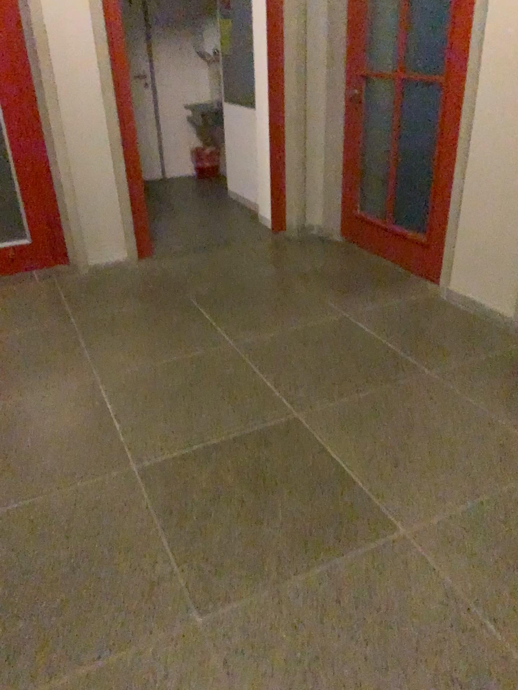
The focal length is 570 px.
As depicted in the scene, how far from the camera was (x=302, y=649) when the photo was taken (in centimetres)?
145

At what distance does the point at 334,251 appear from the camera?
402cm

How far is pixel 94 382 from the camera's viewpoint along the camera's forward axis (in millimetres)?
2596

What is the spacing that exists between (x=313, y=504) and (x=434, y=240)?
1.97 metres

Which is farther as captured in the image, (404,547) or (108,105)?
(108,105)

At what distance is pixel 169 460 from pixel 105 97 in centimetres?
239

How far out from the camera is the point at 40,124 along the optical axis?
344 centimetres

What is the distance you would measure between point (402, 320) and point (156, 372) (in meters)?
1.29

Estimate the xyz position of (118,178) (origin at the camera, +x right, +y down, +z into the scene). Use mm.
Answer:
(-895, -1027, 3697)

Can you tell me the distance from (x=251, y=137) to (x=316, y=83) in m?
0.72

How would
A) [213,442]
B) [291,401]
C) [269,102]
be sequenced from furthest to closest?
[269,102]
[291,401]
[213,442]

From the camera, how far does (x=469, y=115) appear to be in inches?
113

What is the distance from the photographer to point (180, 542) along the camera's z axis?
5.80 ft

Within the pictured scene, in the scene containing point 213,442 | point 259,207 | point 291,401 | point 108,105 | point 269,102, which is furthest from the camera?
point 259,207

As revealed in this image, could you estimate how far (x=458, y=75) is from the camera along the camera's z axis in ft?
9.57

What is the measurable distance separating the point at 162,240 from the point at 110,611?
3.15 meters

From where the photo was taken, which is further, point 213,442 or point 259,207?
point 259,207

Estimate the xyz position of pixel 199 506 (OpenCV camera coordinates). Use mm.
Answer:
(-192, 559, 1896)

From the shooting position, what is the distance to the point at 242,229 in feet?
14.7

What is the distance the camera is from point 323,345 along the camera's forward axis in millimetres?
2814

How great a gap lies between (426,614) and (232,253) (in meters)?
2.89

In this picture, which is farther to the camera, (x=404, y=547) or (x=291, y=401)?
(x=291, y=401)

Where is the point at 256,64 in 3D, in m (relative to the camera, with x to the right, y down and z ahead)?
(-0.01, -1.94, 4.09)
